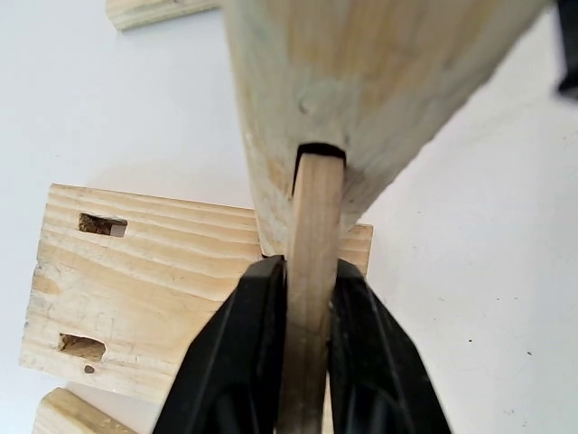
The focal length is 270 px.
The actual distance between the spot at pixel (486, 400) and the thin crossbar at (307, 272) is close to 17.9 cm.
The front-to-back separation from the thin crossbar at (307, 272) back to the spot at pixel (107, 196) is 9.1 cm.
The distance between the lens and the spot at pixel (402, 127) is 5.9 cm.
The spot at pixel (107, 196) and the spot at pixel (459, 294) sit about 22.1 cm from each other.
